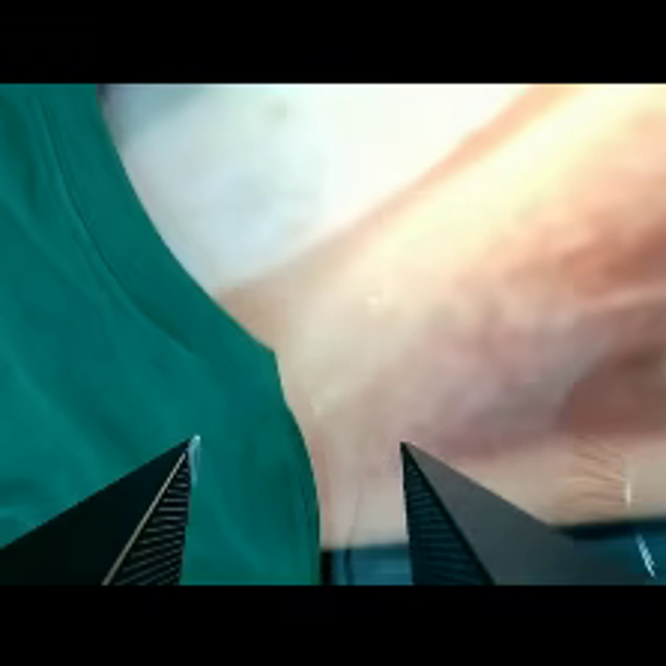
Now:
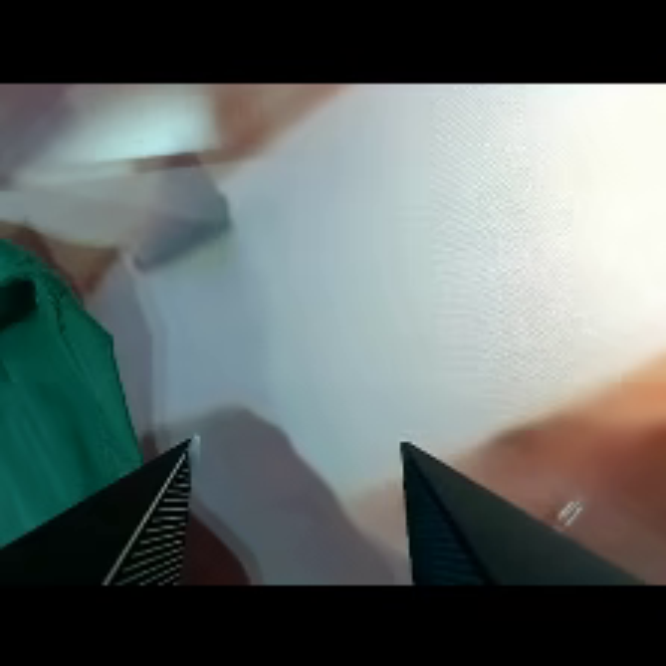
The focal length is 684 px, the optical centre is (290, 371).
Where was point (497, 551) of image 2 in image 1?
on the gripper
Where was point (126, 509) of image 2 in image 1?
on the gripper
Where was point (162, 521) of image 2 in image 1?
on the gripper
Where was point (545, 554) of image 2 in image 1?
on the gripper
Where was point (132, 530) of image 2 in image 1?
on the gripper
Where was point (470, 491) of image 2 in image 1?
on the gripper
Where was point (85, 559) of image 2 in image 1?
on the gripper
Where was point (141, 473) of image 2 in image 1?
on the gripper
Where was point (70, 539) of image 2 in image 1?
on the gripper
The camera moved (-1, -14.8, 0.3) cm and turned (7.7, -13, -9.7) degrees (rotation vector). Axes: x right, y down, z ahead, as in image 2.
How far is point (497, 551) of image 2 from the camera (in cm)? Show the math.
In image 1: it moves with the camera, so can't triangulate
Depth ≈ 11.9 cm
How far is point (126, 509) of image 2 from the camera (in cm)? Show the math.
In image 1: it moves with the camera, so can't triangulate
Depth ≈ 12.1 cm
